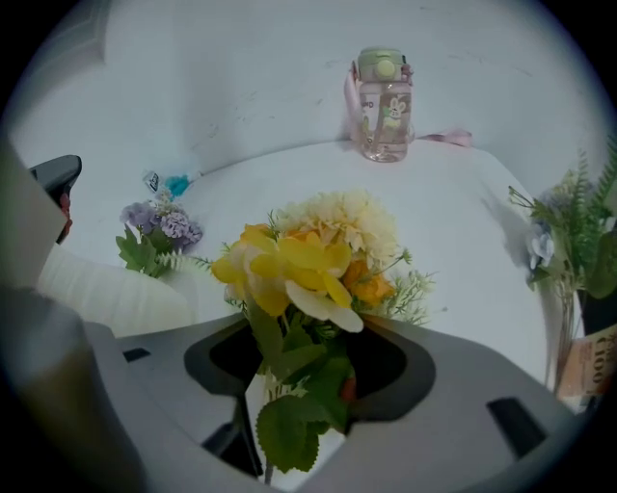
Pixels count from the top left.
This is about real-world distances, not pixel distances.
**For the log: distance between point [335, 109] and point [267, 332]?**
16.5 inches

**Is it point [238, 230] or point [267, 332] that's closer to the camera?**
point [267, 332]

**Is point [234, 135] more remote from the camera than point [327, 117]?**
yes

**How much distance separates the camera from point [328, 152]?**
11.7 inches

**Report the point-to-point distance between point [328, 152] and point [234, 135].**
12.2 inches

